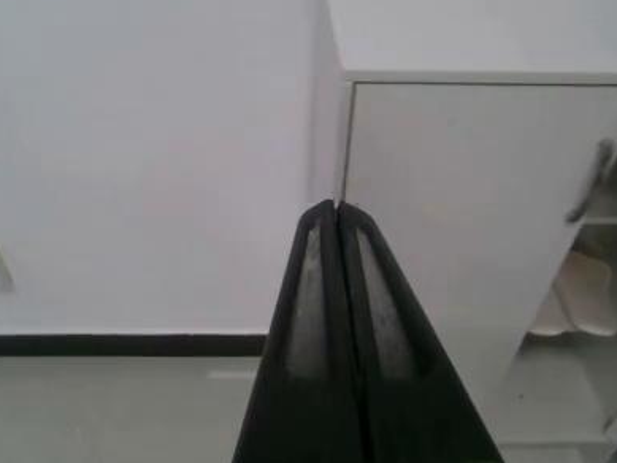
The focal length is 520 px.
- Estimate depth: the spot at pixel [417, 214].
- The spot at pixel [417, 214] sits about 44.5 centimeters away.
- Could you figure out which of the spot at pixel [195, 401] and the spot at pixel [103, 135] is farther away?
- the spot at pixel [195, 401]
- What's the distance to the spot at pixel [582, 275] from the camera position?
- Somewhere near 73.4 centimeters.
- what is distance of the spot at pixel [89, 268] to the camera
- Roughly 82.5 centimeters.
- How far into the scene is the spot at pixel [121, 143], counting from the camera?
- I'd say 67.6 centimeters.
